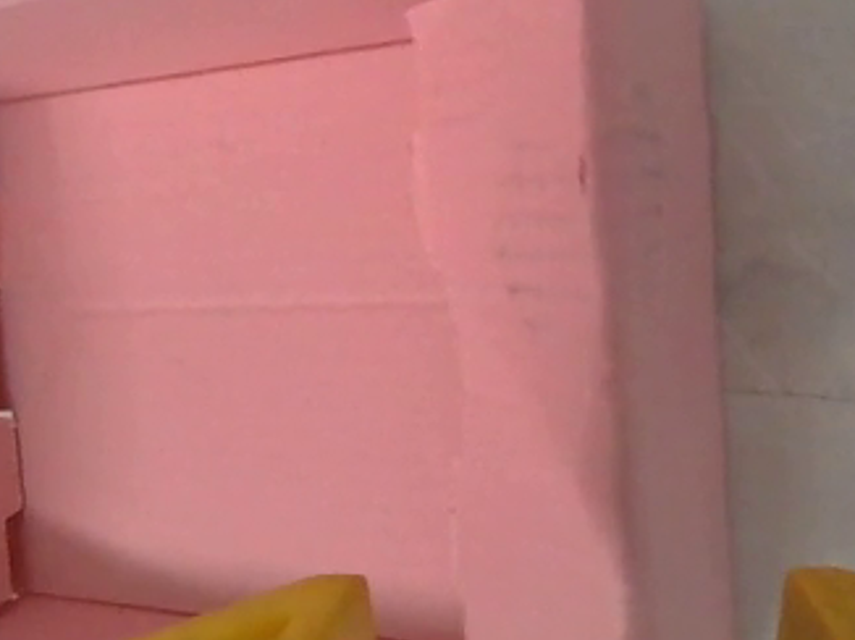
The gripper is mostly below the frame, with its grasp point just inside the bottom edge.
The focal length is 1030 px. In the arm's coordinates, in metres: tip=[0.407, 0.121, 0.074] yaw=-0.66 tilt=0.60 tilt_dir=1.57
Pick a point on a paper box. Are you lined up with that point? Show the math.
Paper box: pixel (234, 135)
Where the gripper would land if lowered straight down: (640, 570)
Gap right in the picture ~ -0.089 m
Gap up in the picture ~ 0.055 m
Picture right, in the arm's axes = (cos(yaw), sin(yaw)) = (cos(-0.66), sin(-0.66)) = (0.790, -0.613)
Picture up, in the arm's axes = (-sin(yaw), cos(yaw)) = (0.613, 0.790)
Move = gap right * picture right + gap up * picture up = -0.089 * (0.790, -0.613) + 0.055 * (0.613, 0.790) = (-0.037, 0.098) m
Goal = tip + move = (0.407, 0.121) + (-0.037, 0.098) = (0.370, 0.219) m
Length of the move = sqrt((-0.037)**2 + 0.098**2) = 0.105 m
Lined up (within 0.02 m)? 0.105 >= 0.02, so no
